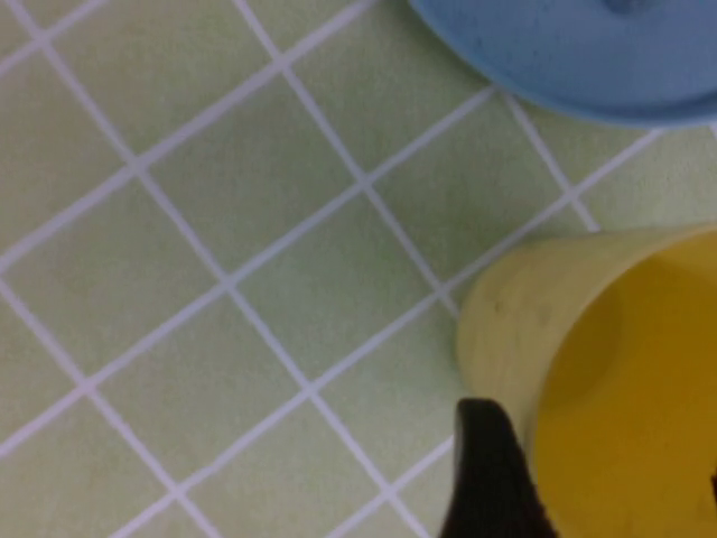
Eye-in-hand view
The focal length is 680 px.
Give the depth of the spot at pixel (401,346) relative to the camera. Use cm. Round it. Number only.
25

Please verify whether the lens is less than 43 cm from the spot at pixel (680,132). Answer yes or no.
Yes

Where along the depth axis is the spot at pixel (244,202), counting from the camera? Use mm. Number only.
239

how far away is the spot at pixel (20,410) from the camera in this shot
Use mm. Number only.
241

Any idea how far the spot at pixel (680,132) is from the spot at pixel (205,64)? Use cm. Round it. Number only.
18

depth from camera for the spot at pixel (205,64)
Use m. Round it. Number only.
0.23

